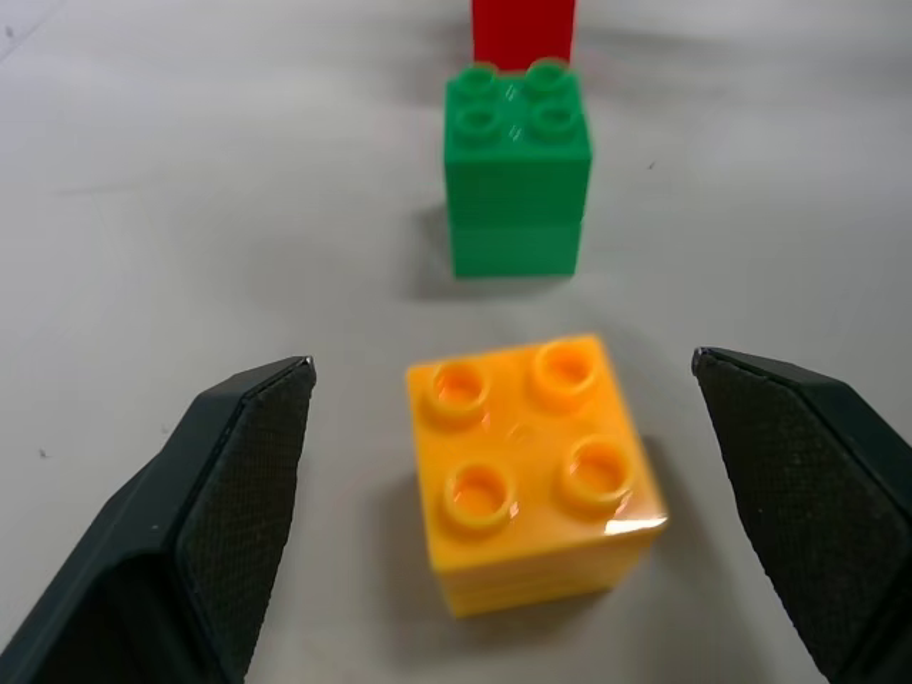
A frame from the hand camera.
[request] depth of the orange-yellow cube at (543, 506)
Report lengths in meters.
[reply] about 0.080 m
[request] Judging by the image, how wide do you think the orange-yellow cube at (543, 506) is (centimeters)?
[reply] about 3.3 cm
